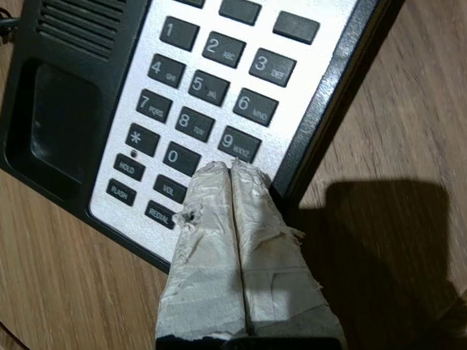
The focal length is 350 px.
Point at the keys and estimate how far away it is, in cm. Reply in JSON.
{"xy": [197, 88], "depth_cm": 13.5}
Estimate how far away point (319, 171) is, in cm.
15.4
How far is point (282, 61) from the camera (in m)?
0.12
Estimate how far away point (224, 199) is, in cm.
10.0
